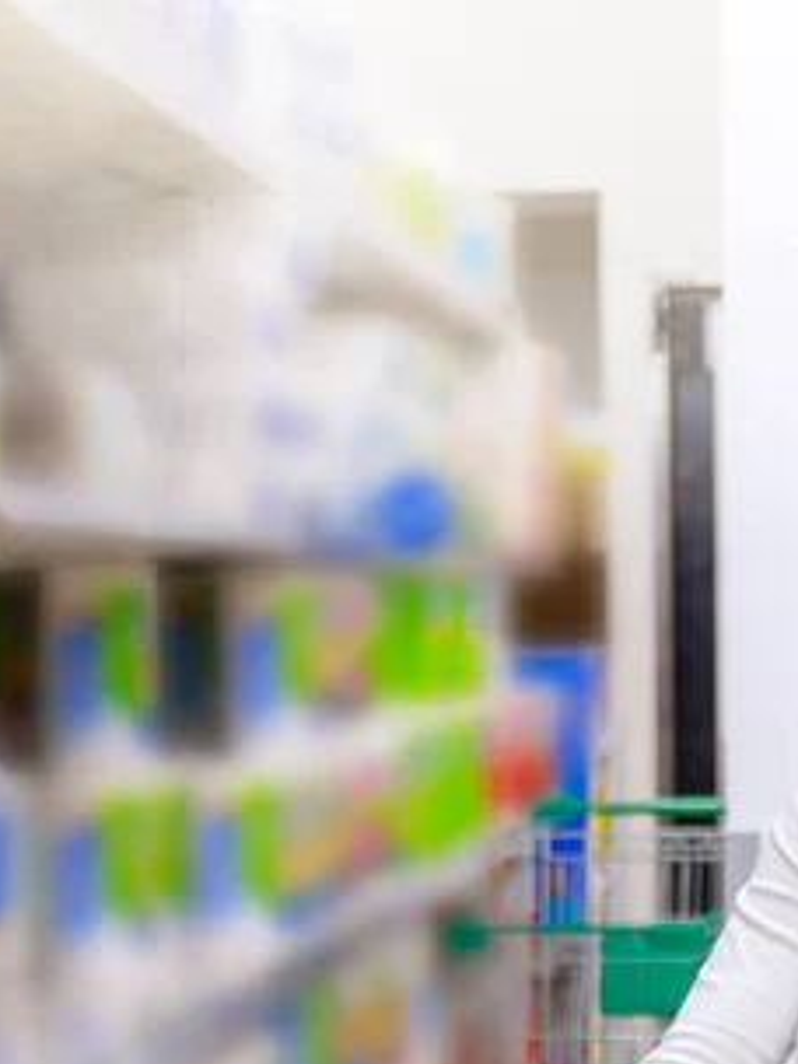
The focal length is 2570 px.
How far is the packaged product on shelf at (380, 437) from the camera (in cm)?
355.9
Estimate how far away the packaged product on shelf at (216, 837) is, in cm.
281.6
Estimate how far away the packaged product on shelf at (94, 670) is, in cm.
253.7
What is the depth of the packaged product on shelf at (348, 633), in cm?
347.3
